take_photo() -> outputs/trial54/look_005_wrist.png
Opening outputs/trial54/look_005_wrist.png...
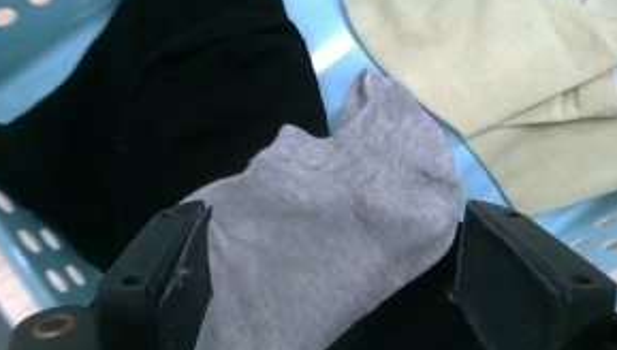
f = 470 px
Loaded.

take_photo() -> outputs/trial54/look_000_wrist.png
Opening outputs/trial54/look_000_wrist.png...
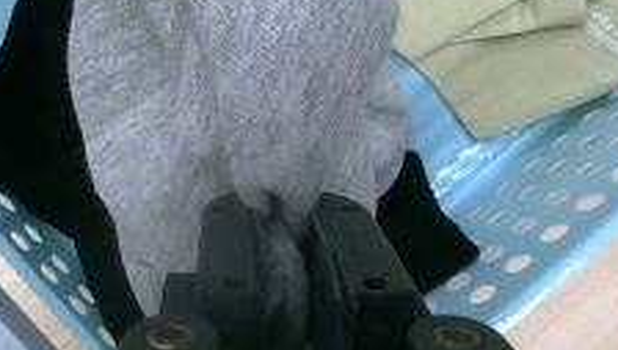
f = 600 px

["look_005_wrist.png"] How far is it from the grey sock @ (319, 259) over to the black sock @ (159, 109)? That's roughly 0.082 m.
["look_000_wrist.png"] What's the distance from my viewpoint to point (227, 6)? Close to 0.098 m.
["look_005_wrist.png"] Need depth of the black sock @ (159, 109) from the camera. It's roughly 0.170 m from the lens.
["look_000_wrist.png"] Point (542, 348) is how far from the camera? It's about 0.280 m away.
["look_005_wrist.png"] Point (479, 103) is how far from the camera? Roughly 0.203 m.
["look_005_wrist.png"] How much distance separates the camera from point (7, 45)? 0.170 m, roughly.
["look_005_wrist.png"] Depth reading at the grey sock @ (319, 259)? Depth: 0.179 m.
